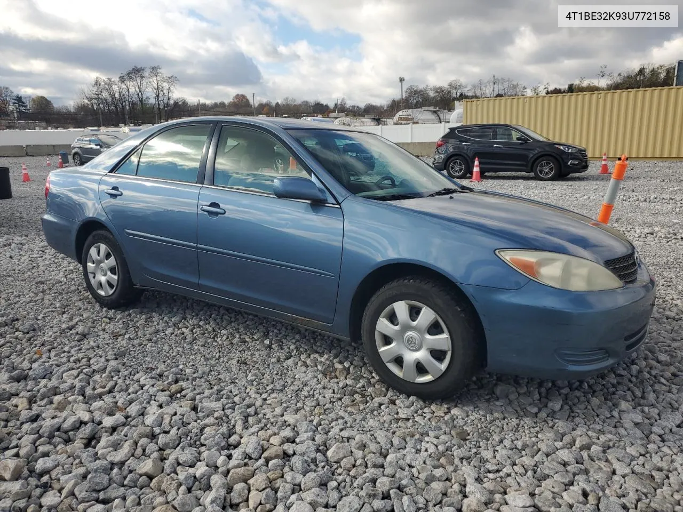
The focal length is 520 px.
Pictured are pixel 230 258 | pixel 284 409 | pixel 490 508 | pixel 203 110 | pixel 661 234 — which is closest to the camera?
pixel 490 508

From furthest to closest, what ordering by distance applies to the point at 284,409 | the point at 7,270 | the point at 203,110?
the point at 203,110 > the point at 7,270 > the point at 284,409

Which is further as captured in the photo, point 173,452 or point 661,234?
point 661,234

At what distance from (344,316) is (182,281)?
1402mm

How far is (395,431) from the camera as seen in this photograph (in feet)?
8.63

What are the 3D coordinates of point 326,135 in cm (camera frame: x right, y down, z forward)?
(-11, -86, 370)

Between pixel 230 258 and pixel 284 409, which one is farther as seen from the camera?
pixel 230 258

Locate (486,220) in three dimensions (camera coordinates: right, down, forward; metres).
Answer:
(0.81, -0.20, 2.90)

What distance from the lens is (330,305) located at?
10.2ft

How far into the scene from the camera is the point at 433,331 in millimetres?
2783

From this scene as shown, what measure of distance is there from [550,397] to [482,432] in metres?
0.60

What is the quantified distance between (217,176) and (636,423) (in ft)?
9.69

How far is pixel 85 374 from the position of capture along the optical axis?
322 cm

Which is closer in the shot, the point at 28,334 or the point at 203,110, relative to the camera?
the point at 28,334

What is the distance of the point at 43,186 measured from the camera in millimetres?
14094

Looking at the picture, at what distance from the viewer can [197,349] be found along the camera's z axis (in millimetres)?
3617

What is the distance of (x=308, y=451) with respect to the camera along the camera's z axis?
245 cm

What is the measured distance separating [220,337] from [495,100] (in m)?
21.1

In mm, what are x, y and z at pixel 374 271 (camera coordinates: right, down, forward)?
(183, 85, 2893)

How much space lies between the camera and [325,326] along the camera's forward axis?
317 centimetres

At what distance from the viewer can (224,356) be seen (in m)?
3.50

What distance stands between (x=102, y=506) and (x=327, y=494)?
914mm

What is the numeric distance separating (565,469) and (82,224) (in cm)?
393
